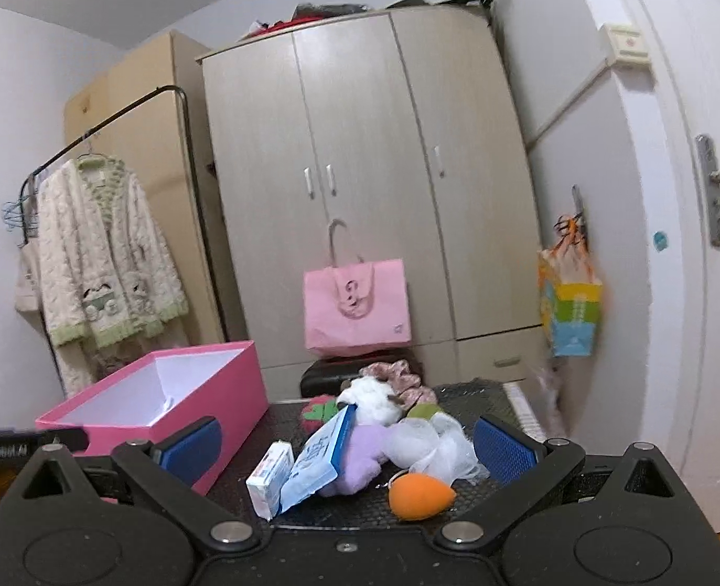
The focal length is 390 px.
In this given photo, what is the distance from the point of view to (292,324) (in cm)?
132.0

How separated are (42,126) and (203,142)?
3.154 ft

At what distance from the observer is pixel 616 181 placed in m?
0.671

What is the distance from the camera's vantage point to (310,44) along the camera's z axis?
1177 mm

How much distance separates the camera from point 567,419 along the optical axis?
113.8 centimetres

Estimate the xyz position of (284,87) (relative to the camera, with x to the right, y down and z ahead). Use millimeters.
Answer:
(-251, -717, 1210)

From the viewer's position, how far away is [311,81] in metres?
1.201

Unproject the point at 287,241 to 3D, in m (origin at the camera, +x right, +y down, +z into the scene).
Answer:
(-0.240, -0.174, 1.284)

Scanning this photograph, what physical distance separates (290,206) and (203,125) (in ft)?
2.106

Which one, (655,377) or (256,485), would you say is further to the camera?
(655,377)

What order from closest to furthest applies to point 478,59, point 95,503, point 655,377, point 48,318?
point 95,503 → point 655,377 → point 48,318 → point 478,59

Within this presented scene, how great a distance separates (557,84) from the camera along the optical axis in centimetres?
84.7

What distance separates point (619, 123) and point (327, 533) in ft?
2.764

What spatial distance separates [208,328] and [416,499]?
1348 mm

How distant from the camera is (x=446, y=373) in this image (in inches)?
51.72

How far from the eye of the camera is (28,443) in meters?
0.147

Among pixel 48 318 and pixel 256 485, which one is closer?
pixel 256 485
